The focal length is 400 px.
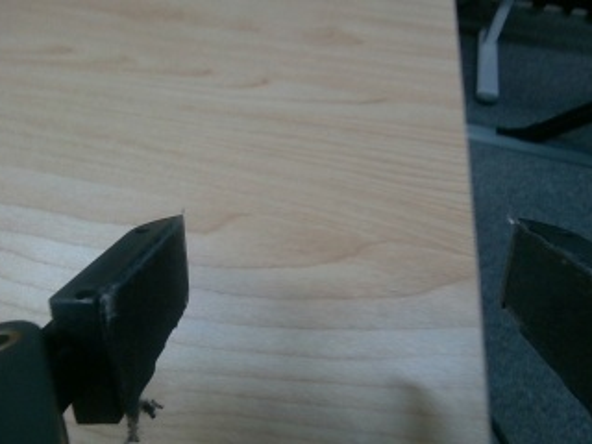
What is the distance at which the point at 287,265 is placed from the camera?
14.6 cm

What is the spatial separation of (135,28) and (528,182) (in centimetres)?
110.7

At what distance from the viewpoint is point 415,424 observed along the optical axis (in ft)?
0.371

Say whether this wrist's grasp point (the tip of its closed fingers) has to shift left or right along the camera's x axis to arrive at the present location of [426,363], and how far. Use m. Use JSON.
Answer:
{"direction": "right", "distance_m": 0.030}

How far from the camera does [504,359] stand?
757mm

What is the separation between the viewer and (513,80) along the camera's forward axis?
1439 millimetres

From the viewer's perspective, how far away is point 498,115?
1289mm

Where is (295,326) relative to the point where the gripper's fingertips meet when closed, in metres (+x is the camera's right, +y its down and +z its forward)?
(-0.012, 0.028, 0.019)

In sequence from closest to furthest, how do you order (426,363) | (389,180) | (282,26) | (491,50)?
(426,363), (389,180), (282,26), (491,50)

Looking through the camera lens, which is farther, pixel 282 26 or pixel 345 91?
pixel 282 26

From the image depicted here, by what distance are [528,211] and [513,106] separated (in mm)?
506

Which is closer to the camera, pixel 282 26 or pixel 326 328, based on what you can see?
pixel 326 328

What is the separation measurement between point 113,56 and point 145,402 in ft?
0.658

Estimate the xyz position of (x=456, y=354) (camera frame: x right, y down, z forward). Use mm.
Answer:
(51, 42, 127)

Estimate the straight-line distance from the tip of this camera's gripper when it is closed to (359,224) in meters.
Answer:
0.050

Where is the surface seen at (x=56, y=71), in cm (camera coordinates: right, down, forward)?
(-13.1, -8.2, 22.1)

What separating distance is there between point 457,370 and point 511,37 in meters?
1.955

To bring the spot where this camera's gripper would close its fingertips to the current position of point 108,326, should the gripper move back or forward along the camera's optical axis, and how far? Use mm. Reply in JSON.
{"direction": "back", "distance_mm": 48}

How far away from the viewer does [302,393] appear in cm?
11.7

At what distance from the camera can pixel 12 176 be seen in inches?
6.63

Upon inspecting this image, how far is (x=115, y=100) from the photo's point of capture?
0.676 ft

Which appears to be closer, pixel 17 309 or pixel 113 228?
pixel 17 309

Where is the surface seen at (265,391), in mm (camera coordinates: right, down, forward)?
(-9, 49, 118)

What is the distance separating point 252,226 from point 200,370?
0.188ft

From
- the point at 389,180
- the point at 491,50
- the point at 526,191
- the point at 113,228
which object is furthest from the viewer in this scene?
the point at 491,50

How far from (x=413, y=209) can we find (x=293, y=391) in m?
0.088

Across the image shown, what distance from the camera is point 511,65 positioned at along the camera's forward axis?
4.961 feet
